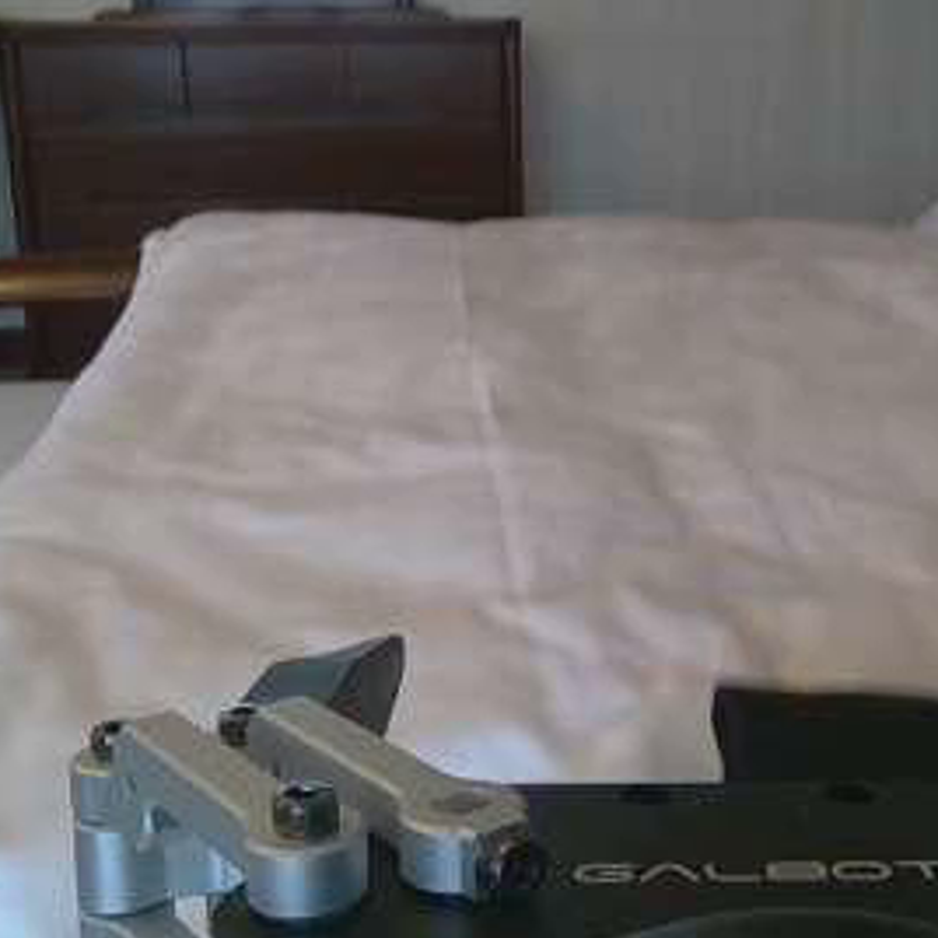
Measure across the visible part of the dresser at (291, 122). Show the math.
True size ≈ 113.1 cm
Edge pixels: (10, 137), (520, 110)
Size in the image = √((520 − 10)² + (137 − 110)²) = 511 px
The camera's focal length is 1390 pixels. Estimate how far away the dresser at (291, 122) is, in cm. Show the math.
Depth = focal length × true size ÷ size in the image = 1390 × 113.1 ÷ 511 = 307.6 cm
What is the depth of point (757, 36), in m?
3.805
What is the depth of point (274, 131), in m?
3.138
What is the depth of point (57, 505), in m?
0.738
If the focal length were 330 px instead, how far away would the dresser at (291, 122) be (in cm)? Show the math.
Depth = focal length × true size ÷ size in the image = 330 × 113.1 ÷ 511 = 73.0 cm
